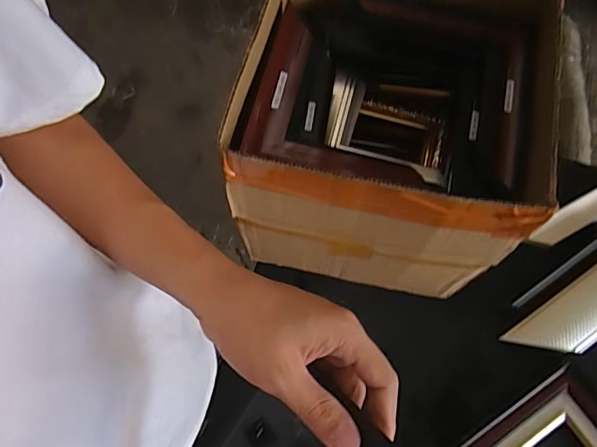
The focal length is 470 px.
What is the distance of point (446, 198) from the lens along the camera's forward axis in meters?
0.388

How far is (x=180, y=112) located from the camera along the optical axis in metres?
1.640

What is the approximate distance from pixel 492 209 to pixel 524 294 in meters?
0.284

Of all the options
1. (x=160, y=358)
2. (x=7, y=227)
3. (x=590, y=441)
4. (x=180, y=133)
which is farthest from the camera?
(x=180, y=133)

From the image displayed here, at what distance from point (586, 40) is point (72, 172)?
1889 mm

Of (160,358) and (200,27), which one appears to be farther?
(200,27)

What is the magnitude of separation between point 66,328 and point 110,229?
0.230ft

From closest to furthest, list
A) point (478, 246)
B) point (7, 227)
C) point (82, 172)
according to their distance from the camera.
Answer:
1. point (7, 227)
2. point (82, 172)
3. point (478, 246)

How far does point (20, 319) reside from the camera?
0.263 metres

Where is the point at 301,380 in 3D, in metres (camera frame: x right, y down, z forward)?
(0.002, 0.090, 0.268)

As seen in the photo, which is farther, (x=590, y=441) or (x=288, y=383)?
(x=590, y=441)

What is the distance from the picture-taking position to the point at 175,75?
1649mm

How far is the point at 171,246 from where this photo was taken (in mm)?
295

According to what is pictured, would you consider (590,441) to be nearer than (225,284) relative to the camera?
No

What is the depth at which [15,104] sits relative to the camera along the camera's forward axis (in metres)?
0.286

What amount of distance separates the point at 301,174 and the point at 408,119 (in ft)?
0.788

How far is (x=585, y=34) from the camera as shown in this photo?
1696mm

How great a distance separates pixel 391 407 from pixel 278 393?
69 mm

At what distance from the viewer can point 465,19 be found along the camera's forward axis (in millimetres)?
503

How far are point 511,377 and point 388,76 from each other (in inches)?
15.94

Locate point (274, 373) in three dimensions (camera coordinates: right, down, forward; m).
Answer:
(-0.014, 0.085, 0.265)

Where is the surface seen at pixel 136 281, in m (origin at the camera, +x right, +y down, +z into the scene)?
(-0.129, 0.046, 0.371)

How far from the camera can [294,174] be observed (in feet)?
1.333
